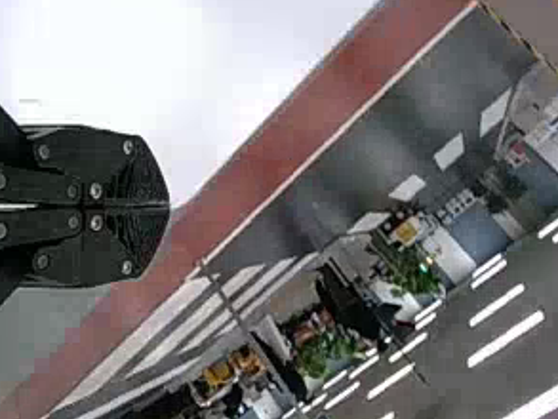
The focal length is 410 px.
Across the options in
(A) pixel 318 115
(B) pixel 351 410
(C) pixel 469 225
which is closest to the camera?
(A) pixel 318 115

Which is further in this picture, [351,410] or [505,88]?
[351,410]

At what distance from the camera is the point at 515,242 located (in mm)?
13013

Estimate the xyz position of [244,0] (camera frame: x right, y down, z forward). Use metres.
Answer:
(-0.034, -0.212, 0.418)

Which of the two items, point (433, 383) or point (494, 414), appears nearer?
point (494, 414)

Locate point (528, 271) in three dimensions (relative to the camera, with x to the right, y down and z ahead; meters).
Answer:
(5.168, 1.284, 8.206)

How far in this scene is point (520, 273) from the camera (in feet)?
28.098

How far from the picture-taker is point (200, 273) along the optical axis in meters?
3.793

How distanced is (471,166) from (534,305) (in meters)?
5.370

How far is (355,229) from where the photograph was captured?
7.231 meters

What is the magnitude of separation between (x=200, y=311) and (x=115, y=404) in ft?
7.798

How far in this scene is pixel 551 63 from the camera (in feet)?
7.766

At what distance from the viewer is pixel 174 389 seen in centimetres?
845.4

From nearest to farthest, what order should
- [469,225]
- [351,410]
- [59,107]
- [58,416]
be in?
[59,107], [58,416], [351,410], [469,225]

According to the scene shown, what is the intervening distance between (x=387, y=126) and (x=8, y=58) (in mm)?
3669

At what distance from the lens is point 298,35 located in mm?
508

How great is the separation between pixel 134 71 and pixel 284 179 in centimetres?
280.2

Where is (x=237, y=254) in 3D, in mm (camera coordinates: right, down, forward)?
(-399, 433, 4061)

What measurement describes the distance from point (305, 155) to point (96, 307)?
1.823 m

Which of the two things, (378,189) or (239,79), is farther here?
(378,189)

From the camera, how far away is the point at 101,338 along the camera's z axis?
355.2cm

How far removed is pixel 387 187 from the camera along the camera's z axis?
236.21 inches

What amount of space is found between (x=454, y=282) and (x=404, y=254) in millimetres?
6423
